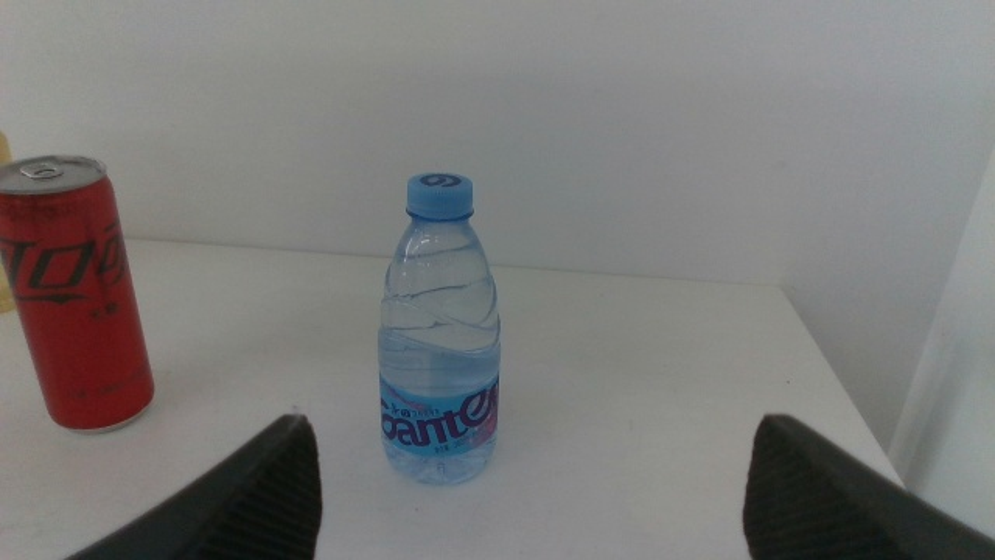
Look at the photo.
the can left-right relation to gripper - left
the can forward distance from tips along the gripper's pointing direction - 241 millimetres
